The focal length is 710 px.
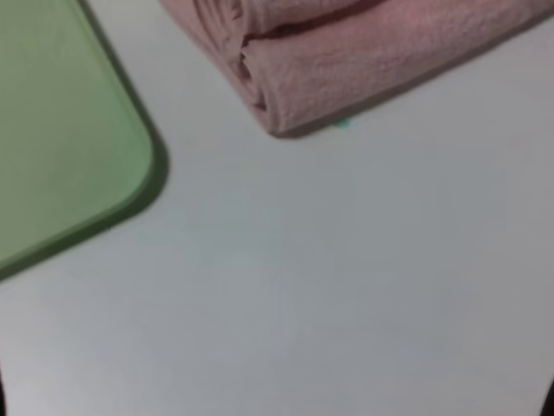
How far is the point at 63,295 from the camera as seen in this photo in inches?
14.22

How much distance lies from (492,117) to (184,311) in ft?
0.641

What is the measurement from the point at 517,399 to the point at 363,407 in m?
0.069

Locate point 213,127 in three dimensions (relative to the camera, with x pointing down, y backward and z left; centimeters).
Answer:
(-4.5, -39.8, 3.6)

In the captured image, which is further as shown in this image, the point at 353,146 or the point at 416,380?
the point at 353,146

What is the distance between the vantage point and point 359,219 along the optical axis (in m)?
0.368

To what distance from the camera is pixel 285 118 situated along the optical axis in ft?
1.242

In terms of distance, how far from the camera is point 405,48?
38.9cm

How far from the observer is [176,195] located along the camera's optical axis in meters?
0.381

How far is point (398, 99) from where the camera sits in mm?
397

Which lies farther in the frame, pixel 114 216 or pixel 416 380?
pixel 114 216

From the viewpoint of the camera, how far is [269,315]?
35.0cm

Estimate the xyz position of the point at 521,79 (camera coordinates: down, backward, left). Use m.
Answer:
(-0.071, -0.397, -0.136)

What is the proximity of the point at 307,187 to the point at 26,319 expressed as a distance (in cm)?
15.9

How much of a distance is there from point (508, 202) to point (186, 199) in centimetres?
16.7

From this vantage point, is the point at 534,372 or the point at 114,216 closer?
the point at 534,372

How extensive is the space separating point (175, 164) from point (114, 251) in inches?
2.28

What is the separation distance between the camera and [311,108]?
380mm

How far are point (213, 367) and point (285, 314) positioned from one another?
0.043 metres

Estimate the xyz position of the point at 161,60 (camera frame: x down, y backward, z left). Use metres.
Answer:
(-0.088, -0.420, 0.069)

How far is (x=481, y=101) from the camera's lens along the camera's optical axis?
1.290ft
